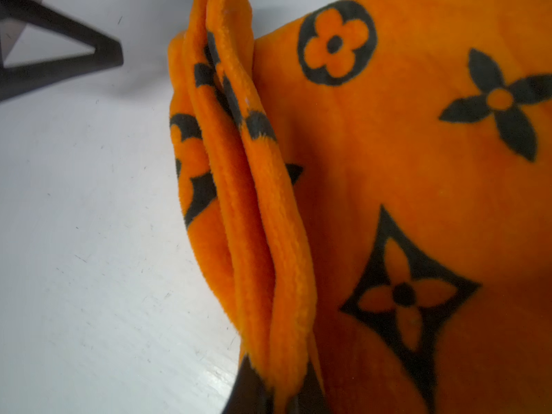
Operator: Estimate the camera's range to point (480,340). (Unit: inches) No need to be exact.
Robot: 4in
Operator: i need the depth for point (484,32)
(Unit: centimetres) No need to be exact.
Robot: 13cm
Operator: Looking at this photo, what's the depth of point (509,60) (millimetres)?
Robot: 121mm
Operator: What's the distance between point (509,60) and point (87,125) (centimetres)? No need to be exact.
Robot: 34cm
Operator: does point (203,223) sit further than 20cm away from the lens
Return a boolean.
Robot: False
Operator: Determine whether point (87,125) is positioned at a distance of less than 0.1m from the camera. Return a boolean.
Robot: False
